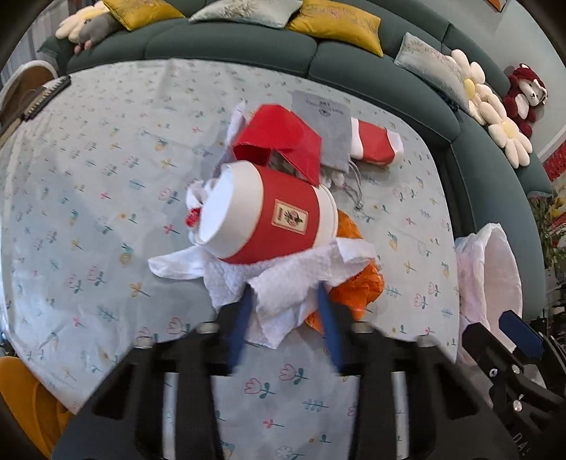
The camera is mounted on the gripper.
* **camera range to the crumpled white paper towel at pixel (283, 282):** 11.3 cm.
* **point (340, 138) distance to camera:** 22.0 cm.
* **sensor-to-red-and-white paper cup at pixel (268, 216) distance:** 11.6 cm.
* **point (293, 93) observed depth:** 21.7 cm.
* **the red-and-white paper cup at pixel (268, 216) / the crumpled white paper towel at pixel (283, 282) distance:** 3.6 cm.
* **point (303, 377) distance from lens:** 14.9 cm.
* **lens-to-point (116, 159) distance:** 19.6 cm.
